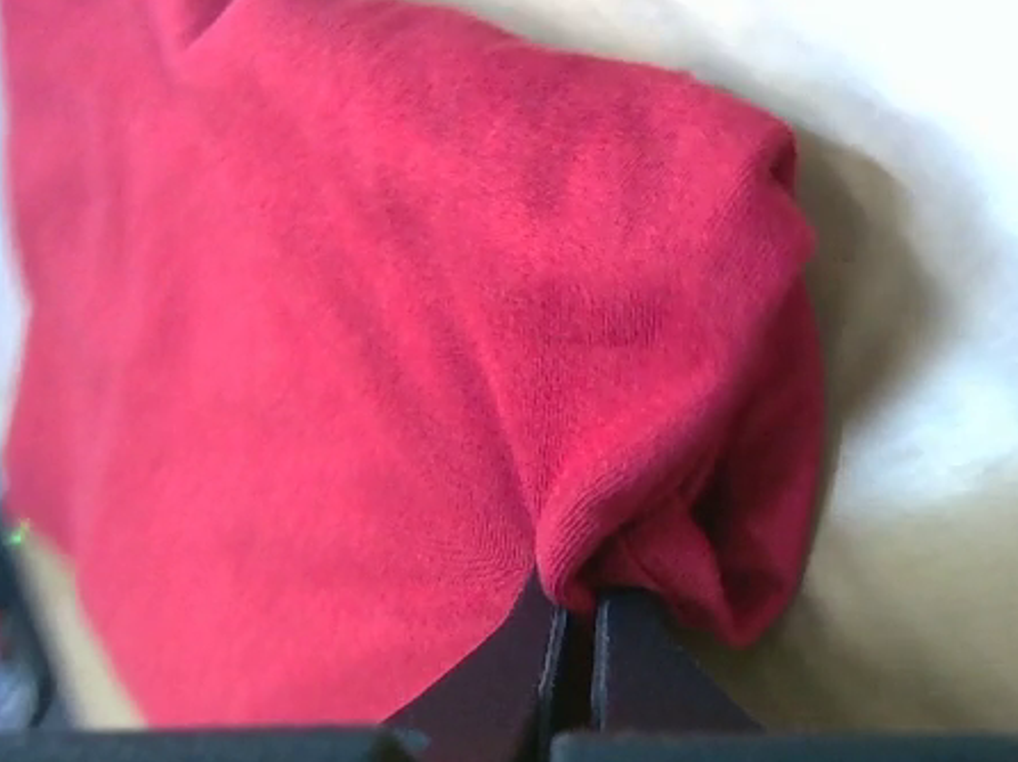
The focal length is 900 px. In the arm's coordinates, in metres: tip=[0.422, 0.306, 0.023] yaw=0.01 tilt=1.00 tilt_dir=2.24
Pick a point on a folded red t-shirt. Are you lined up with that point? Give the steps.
Folded red t-shirt: at (350, 309)
Where the gripper would land if it went straight down: (620, 560)
Gap right in the picture ~ -0.054 m
Gap up in the picture ~ 0.044 m
Picture right, in the arm's axes = (cos(yaw), sin(yaw)) = (cos(0.01), sin(0.01)) = (1.000, 0.010)
Picture up, in the arm's axes = (-sin(yaw), cos(yaw)) = (-0.010, 1.000)
Move = gap right * picture right + gap up * picture up = -0.054 * (1.000, 0.010) + 0.044 * (-0.010, 1.000) = (-0.054, 0.043) m
New position = tip + move = (0.422, 0.306) + (-0.054, 0.043) = (0.368, 0.349) m
Length of the move = sqrt((-0.054)**2 + 0.043**2) = 0.069 m
Lined up (within 0.02 m)? 0.069 >= 0.02, so no
